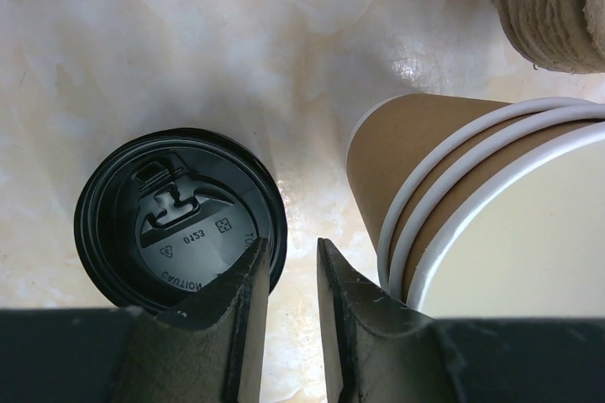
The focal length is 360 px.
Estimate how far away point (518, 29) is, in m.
0.128
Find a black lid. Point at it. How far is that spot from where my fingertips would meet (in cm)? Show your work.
Where the fingertips would meet: at (292, 248), depth ≈ 14.9 cm
Black lid: at (178, 205), depth ≈ 16.9 cm
Forward = object depth - fingertip depth = 16.9 - 14.9 = 2.0 cm
Right of the fingertips ≈ -5.3 cm
Down from the fingertips ≈ -1.8 cm
Straight-line distance = sqrt(forward^2 + right^2 + down^2) = sqrt(2.0^2 + (-5.3)^2 + (-1.8)^2) = 5.9 cm
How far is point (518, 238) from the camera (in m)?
0.080
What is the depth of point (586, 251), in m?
0.084
